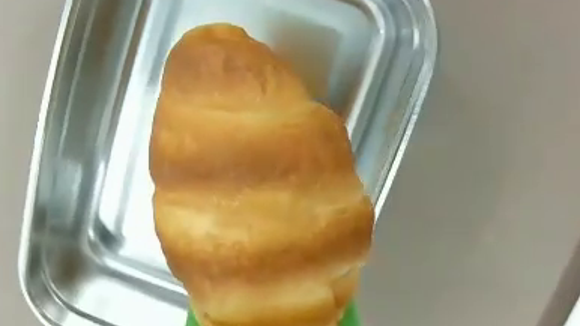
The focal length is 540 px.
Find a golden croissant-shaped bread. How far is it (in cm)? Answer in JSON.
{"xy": [257, 214], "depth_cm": 10.3}
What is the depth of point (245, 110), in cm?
10.4
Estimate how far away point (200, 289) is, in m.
0.10
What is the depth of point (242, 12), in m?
0.23
